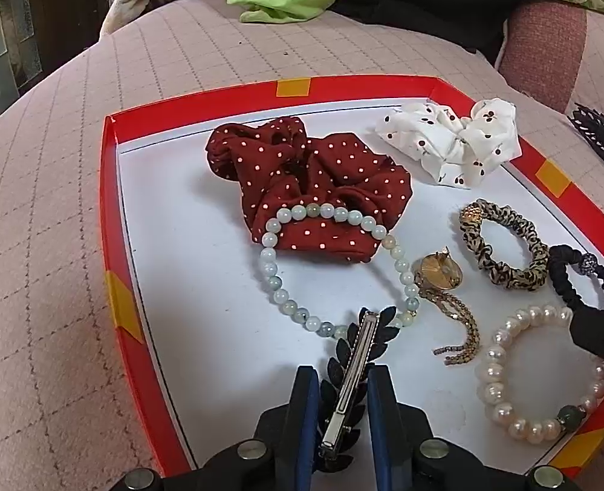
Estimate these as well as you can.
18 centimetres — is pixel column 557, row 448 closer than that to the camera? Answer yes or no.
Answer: yes
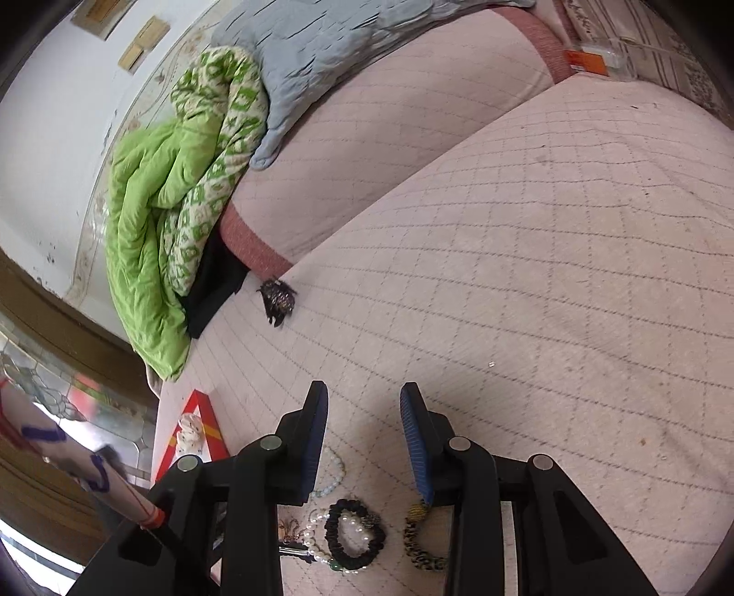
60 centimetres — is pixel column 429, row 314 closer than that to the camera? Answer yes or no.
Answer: yes
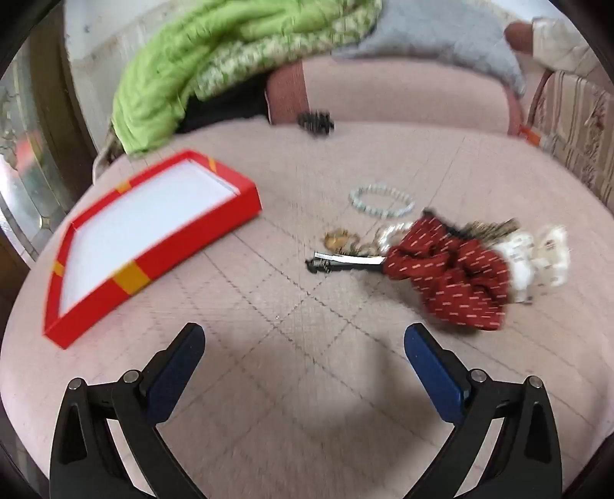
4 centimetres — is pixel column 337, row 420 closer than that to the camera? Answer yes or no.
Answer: no
